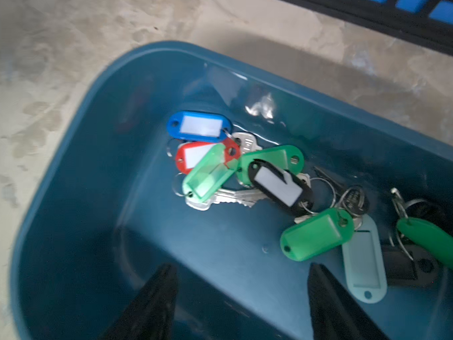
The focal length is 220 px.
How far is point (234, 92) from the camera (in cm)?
14.1
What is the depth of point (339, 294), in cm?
7.5
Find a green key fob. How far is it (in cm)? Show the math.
Pixel: (211, 173)
Endpoints: (187, 197), (226, 156)
Span in the image = sqrt((226 - 187)**2 + (197 - 156)**2) = 57 px
True span ~ 4.2 cm
Distance from the camera = focal length * true span / span in the image = 220 * 4.2 / 57 = 16.2 cm
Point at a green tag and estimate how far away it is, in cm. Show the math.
Pixel: (324, 231)
Endpoints: (283, 251), (351, 218)
Span in the image = sqrt((351 - 283)**2 + (251 - 218)**2) = 76 px
True span ~ 5.0 cm
Distance from the camera = focal length * true span / span in the image = 220 * 5.0 / 76 = 14.5 cm
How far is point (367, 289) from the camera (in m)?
0.14
